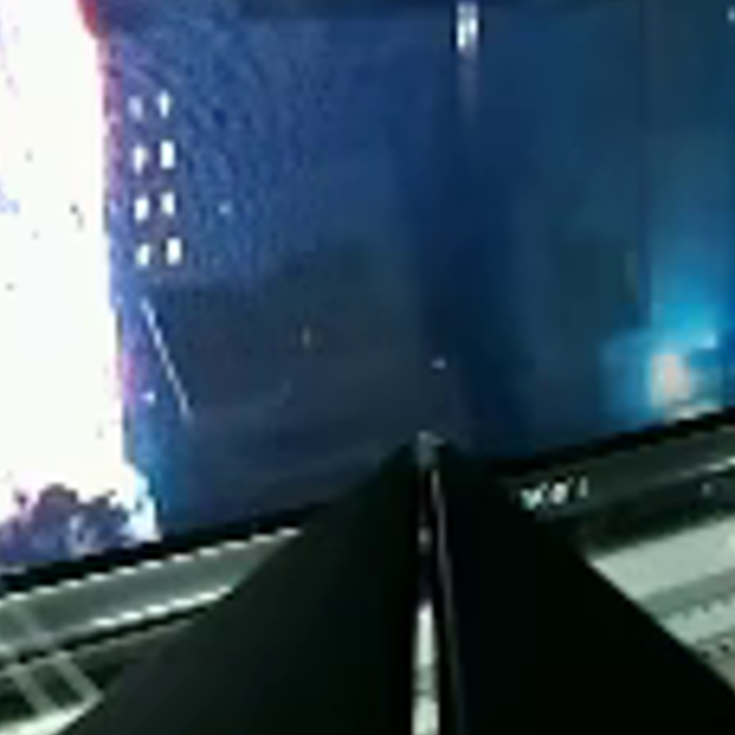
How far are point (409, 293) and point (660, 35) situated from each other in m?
0.086

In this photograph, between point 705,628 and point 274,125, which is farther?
point 705,628

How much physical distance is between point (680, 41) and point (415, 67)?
0.073 metres

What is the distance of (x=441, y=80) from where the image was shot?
0.319 meters

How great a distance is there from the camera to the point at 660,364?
14.54 inches

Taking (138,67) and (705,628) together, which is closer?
(138,67)

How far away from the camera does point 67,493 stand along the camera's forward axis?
0.969ft

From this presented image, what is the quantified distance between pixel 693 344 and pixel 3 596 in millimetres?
173

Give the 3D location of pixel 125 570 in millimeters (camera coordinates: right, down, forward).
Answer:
(-47, 40, 305)

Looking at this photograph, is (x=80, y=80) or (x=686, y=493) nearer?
(x=80, y=80)

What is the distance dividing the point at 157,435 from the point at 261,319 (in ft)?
0.100

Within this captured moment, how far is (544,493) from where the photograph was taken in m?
0.361

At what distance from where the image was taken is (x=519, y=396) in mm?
348

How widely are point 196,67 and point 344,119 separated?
0.036 meters

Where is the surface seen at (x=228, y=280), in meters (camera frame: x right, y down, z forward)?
(-0.027, -0.017, 0.302)

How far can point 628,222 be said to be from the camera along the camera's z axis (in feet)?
1.161

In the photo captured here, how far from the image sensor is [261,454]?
1.035ft

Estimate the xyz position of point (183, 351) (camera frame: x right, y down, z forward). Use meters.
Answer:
(-0.036, -0.003, 0.301)

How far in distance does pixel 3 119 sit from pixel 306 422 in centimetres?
8.9

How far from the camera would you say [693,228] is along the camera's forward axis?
36.4cm

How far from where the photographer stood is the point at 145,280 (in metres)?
0.293
